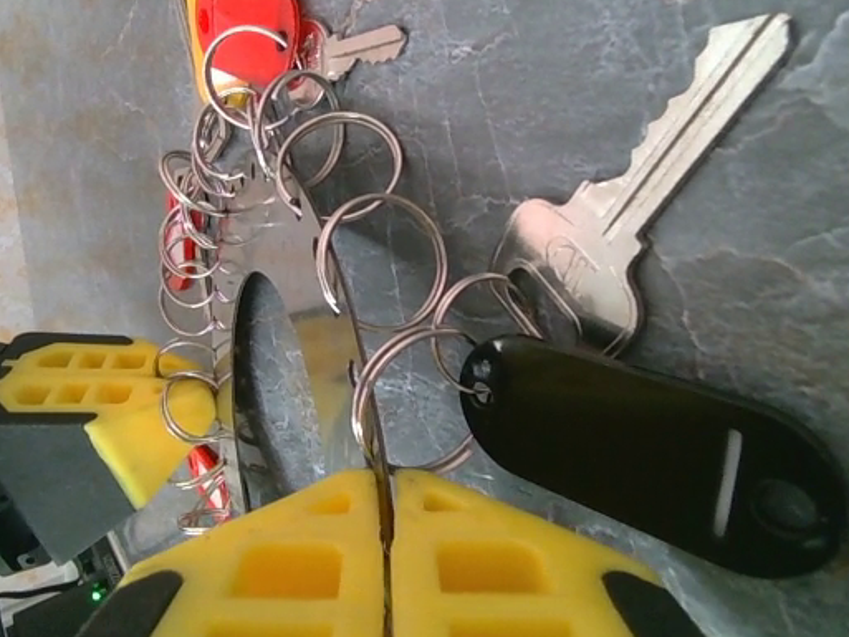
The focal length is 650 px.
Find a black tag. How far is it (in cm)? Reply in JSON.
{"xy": [649, 454], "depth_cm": 8.1}
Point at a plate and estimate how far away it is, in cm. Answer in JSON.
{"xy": [268, 379], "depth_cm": 18.4}
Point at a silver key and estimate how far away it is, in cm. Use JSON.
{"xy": [633, 214], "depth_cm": 8.2}
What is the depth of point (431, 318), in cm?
11.8
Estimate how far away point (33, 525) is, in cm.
19.4
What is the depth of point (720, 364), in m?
0.08
